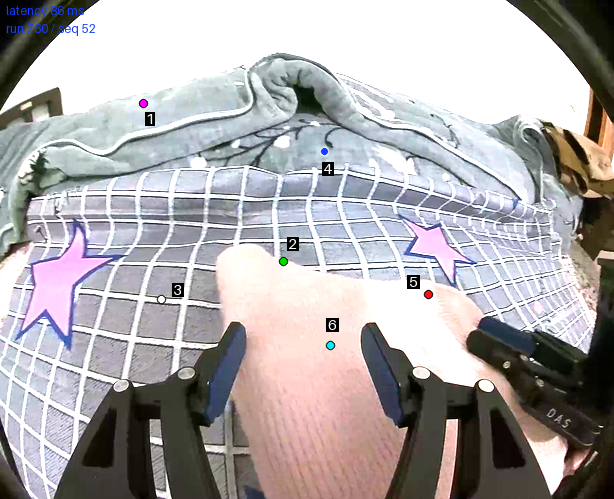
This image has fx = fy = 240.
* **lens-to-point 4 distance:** 272 millimeters
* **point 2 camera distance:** 184 millimeters
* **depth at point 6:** 130 millimeters
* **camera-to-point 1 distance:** 248 millimeters
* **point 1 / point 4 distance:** 315 millimeters
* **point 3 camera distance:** 178 millimeters
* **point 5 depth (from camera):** 172 millimeters
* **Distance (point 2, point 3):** 113 millimeters
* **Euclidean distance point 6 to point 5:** 98 millimeters
